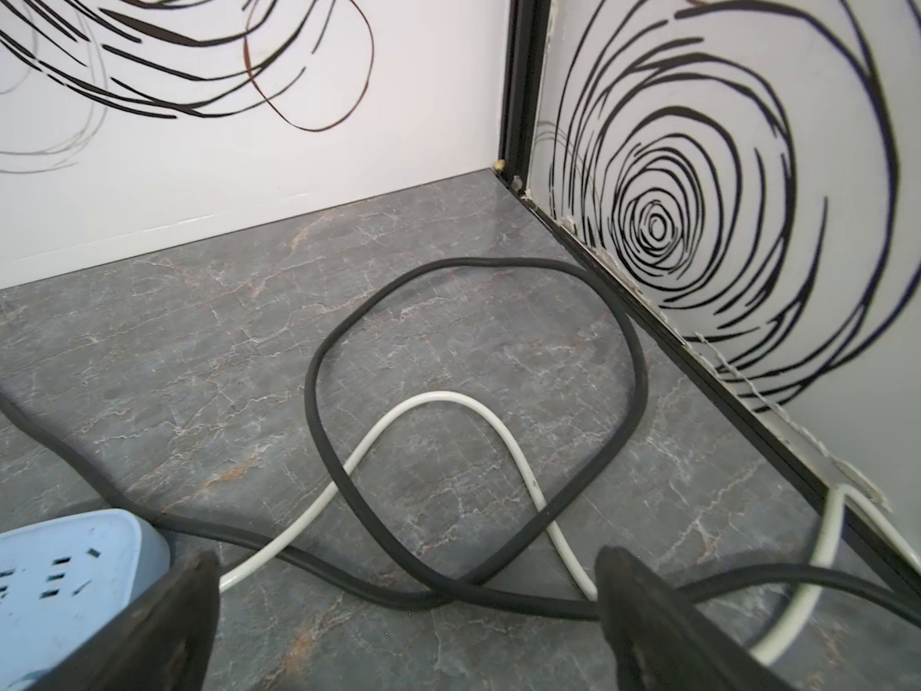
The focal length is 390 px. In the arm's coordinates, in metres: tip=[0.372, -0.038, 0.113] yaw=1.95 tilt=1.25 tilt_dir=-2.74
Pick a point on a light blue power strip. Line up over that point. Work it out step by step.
Light blue power strip: pixel (32, 592)
Going straight down, the gripper lands at: (425, 654)
Error right in the image ≈ -0.174 m
Error up in the image ≈ 0.018 m
Image right, in the arm's axes = (cos(yaw), sin(yaw)) = (cos(1.95), sin(1.95)) = (-0.370, 0.929)
Image up, in the arm's axes = (-sin(yaw), cos(yaw)) = (-0.929, -0.370)
Move = error right × image right + error up × image up = -0.174 × (-0.370, 0.929) + 0.018 × (-0.929, -0.370) = (0.048, -0.168) m
Goal = tip + move = (0.372, -0.038) + (0.048, -0.168) = (0.420, -0.206) m
Distance to move = √(0.048² + (-0.168)²) = 0.175 m
Lined up before moving (within 0.02 m)? 0.175 ≥ 0.02, so no
